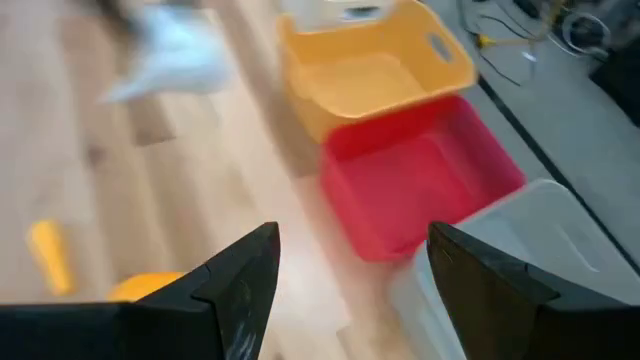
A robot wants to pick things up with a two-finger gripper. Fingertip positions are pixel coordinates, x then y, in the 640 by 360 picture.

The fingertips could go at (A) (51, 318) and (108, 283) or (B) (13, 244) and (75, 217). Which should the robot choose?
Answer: B

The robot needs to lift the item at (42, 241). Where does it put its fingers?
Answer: [[31, 271], [82, 247]]

